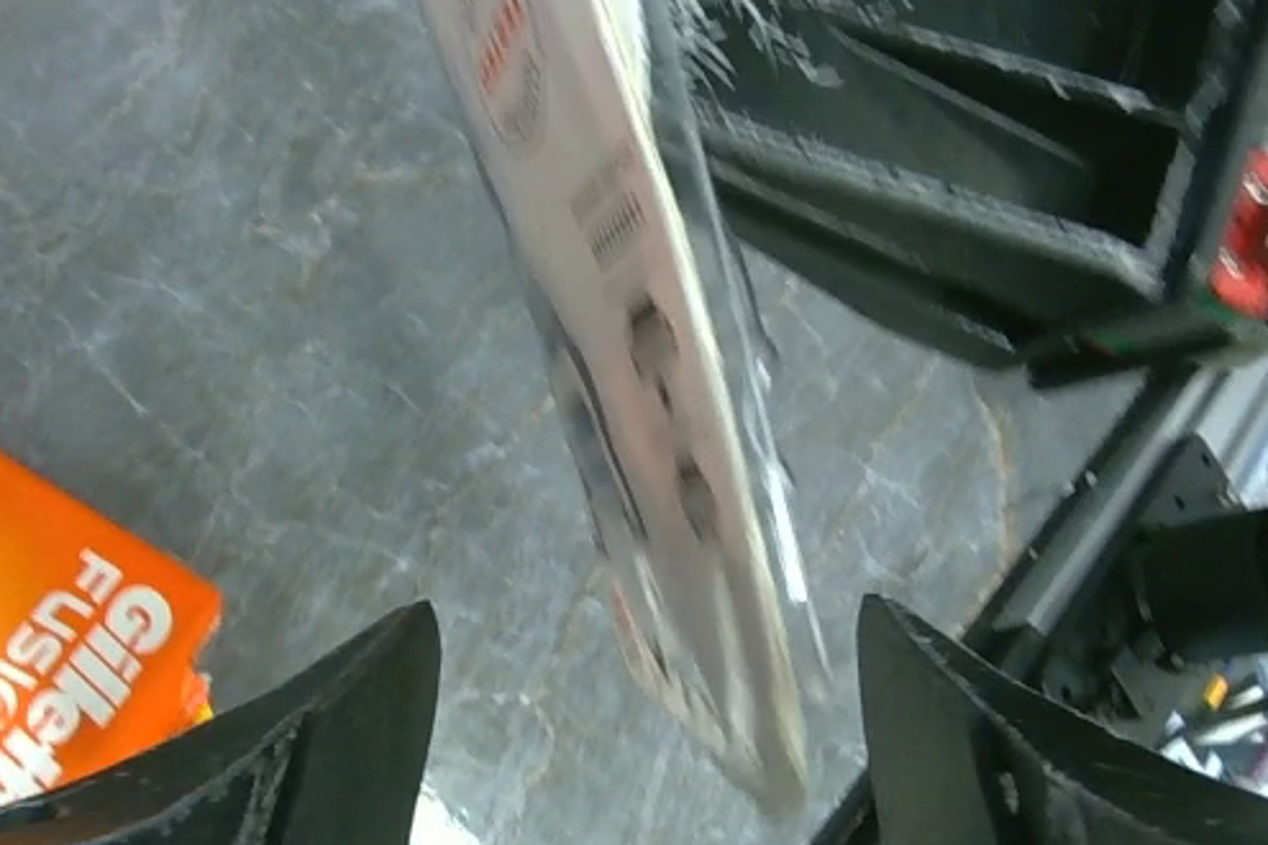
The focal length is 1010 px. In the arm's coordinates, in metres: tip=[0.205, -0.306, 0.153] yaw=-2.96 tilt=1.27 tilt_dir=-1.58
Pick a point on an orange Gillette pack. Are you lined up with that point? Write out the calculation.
Orange Gillette pack: pixel (14, 641)
Going straight down, the gripper lands at: (374, 727)
Error right in the image ≈ -0.085 m
Error up in the image ≈ 0.010 m
Image right, in the arm's axes = (cos(yaw), sin(yaw)) = (cos(-2.96), sin(-2.96)) = (-0.984, -0.181)
Image up, in the arm's axes = (-sin(yaw), cos(yaw)) = (0.181, -0.984)
Move = error right × image right + error up × image up = -0.085 × (-0.984, -0.181) + 0.010 × (0.181, -0.984) = (0.085, 0.006) m
Target = tip + move = (0.205, -0.306) + (0.085, 0.006) = (0.290, -0.300) m
Distance to move = √(0.085² + 0.006²) = 0.085 m
Lined up (within 0.02 m)? 0.085 ≥ 0.02, so no
